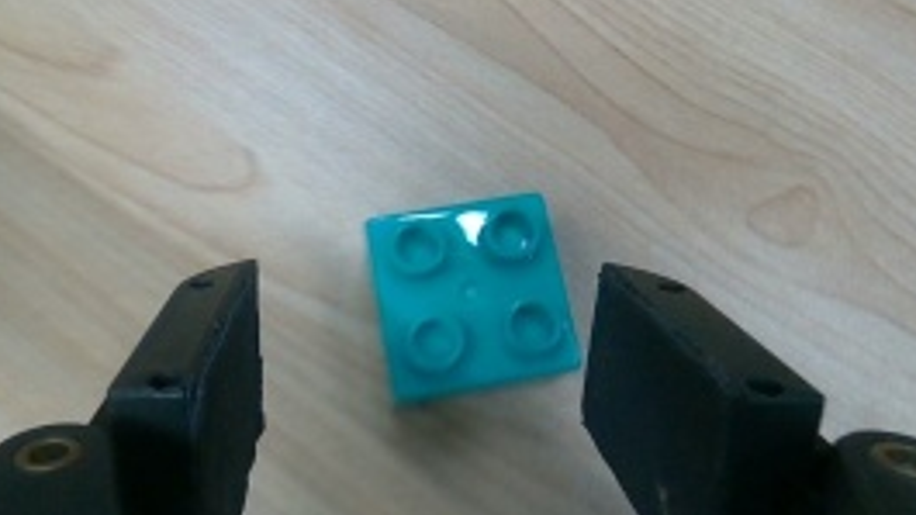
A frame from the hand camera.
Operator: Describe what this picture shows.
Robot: A teal toy brick with four round studs sits on a light wood-grain surface between the two black fingers of an open gripper.
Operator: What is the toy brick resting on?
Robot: The toy brick is resting on a light wood-grain surface.
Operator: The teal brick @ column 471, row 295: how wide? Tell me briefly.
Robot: Close to 33 mm.
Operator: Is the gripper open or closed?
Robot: It is open.
